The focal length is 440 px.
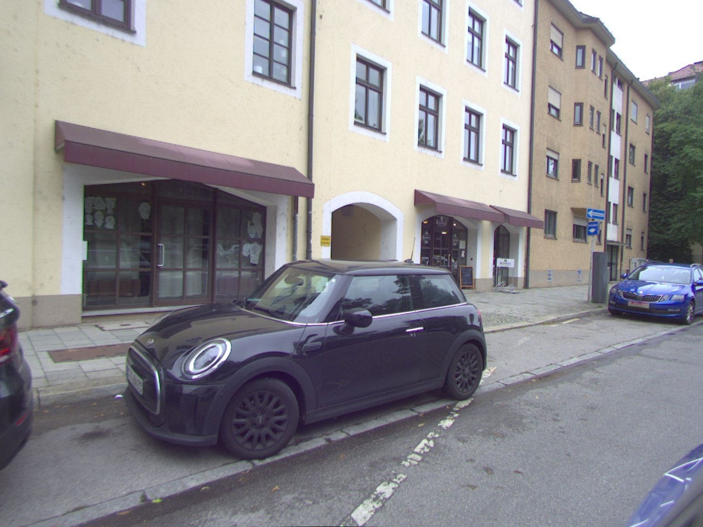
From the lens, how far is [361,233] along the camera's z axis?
14095mm

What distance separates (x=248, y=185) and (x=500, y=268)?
12782mm

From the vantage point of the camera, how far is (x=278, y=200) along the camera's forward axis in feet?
32.8

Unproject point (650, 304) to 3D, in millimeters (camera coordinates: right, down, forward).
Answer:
(7463, 972, 11331)

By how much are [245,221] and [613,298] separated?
32.7ft

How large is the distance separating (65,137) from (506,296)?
42.7 ft

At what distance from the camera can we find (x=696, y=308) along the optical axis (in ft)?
37.3

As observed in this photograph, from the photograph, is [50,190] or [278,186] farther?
[278,186]

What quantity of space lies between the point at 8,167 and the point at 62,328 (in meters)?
2.51

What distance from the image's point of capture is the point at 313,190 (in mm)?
10698

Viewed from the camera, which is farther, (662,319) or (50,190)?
(662,319)

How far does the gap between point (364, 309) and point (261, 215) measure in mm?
6153

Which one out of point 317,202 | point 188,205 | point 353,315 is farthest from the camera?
point 317,202

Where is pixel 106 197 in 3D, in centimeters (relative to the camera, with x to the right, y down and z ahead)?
(-450, -116, 778)

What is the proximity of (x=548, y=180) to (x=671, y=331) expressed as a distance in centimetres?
1196

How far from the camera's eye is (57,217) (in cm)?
690

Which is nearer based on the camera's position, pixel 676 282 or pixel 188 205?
pixel 188 205

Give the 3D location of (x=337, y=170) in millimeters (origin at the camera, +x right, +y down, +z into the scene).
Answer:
(-365, -2317, 11203)

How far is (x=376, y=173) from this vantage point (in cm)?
1227

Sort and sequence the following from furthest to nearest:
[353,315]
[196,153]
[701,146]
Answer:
[701,146] → [196,153] → [353,315]

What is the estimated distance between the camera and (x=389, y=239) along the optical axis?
1326cm

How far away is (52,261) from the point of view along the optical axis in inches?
271

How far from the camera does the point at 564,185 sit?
21.7 metres
